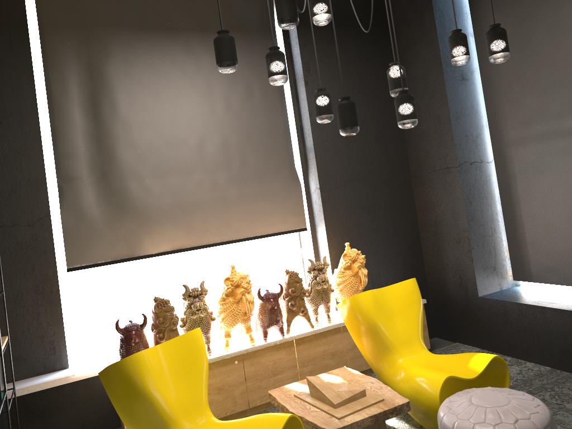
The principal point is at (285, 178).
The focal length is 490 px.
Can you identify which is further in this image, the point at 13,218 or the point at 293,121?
the point at 293,121

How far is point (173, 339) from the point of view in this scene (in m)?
3.05

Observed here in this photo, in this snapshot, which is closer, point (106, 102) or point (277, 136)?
point (106, 102)

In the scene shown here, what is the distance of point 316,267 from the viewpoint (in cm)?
415

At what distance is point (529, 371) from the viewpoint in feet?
12.8

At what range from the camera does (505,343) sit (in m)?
4.32

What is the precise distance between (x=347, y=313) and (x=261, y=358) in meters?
0.81

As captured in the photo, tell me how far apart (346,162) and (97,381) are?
115 inches

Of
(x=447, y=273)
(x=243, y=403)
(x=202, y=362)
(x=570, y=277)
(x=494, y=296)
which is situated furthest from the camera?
(x=447, y=273)

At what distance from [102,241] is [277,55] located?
219 centimetres

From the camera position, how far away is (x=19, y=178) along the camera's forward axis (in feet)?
12.7

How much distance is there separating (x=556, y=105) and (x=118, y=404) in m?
3.93

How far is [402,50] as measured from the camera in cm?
511

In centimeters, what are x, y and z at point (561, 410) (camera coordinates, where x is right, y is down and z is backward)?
(180, 152, -324)

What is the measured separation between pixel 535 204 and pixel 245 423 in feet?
10.3

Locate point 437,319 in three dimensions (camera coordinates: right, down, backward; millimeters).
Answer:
(1553, 1450, -5077)

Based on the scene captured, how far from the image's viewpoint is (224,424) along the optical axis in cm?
286

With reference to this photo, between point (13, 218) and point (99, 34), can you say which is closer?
point (13, 218)

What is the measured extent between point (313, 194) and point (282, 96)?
1.02 meters

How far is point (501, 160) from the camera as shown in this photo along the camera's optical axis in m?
4.66

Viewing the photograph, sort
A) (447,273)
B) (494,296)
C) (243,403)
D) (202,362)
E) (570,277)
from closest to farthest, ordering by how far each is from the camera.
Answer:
1. (202,362)
2. (243,403)
3. (570,277)
4. (494,296)
5. (447,273)

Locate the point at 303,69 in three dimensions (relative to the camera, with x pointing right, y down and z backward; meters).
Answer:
(0.16, -1.06, -4.78)

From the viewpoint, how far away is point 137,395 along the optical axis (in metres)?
2.72
